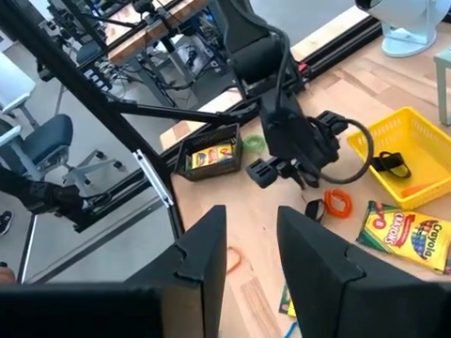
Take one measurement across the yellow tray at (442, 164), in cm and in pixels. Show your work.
Actual size ≈ 15.3 cm
Edges: (371, 125), (449, 191)
Apparent size = √((449 - 371)² + (191 - 125)²) = 102 px
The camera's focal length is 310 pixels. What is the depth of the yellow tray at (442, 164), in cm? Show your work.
Depth = focal length × actual size / apparent size = 310 × 15.3 / 102 = 46.5 cm
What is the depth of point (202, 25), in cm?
271.6
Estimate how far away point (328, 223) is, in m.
0.496
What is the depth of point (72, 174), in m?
2.540
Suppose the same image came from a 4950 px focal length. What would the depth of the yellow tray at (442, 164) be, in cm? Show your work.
Depth = focal length × actual size / apparent size = 4950 × 15.3 / 102 = 742.5 cm
